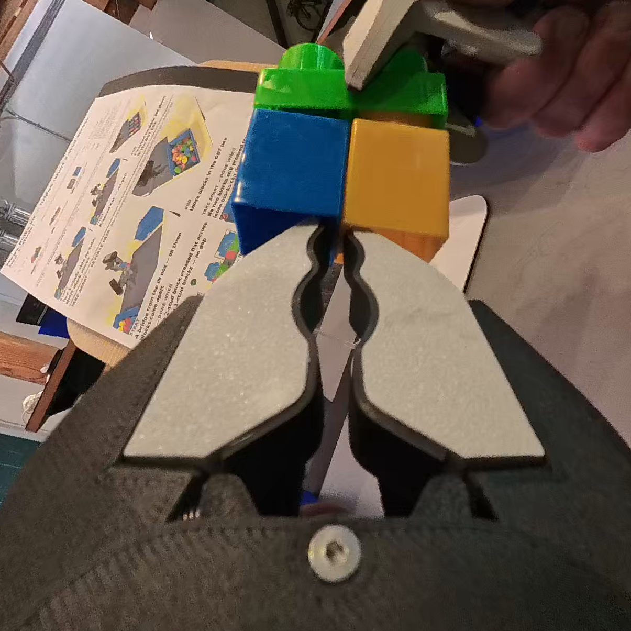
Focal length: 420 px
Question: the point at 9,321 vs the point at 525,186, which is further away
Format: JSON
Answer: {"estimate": "point at 9,321"}

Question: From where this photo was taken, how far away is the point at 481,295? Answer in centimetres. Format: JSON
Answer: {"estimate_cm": 36.3}

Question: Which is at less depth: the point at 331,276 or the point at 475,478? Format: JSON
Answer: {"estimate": "point at 475,478"}

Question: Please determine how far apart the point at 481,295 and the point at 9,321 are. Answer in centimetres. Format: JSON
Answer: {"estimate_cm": 414.6}

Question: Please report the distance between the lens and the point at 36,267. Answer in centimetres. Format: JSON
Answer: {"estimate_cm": 52.5}

